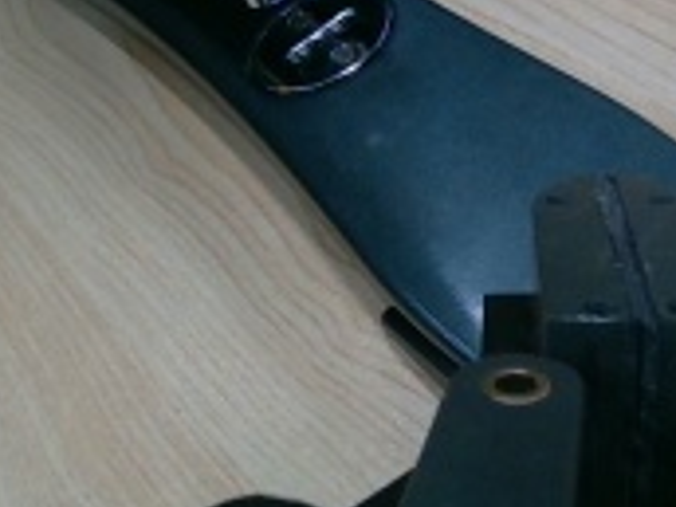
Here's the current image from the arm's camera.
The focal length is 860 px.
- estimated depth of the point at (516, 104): 5.3 in
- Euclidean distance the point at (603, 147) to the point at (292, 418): 2.4 in
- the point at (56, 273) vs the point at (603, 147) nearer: the point at (603, 147)
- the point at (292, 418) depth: 5.3 in
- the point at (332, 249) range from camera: 5.8 in
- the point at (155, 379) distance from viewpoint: 5.8 in
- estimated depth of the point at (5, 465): 5.8 in
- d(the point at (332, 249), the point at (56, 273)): 2.0 in
